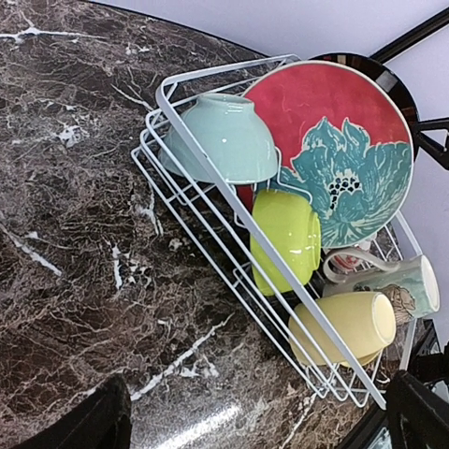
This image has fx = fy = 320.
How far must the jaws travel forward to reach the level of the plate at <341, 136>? 27.7 cm in the pointing direction.
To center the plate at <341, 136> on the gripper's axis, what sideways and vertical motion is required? Shift 9.3 cm to the right and 4.2 cm up.
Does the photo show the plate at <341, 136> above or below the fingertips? In the photo, the plate at <341, 136> is above the fingertips.
